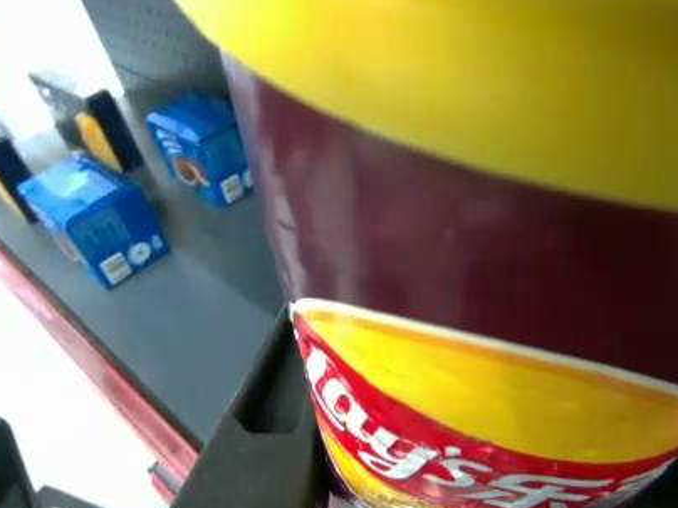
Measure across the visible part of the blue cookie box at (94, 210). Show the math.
Real size ≈ 13.5 cm
Endpoints: (61, 163), (137, 270)
Apparent size = sqrt((137 - 61)^2 + (270 - 163)^2) = 131 px
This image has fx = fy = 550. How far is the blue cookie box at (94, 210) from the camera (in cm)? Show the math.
Distance from the camera = focal length * real size / apparent size = 550 * 13.5 / 131 = 56.7 cm
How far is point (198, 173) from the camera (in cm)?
64.0
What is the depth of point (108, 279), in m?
0.580
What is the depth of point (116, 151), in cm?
69.2
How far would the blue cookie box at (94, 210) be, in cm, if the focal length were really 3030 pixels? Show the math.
Distance from the camera = focal length * real size / apparent size = 3030 * 13.5 / 131 = 312.3 cm
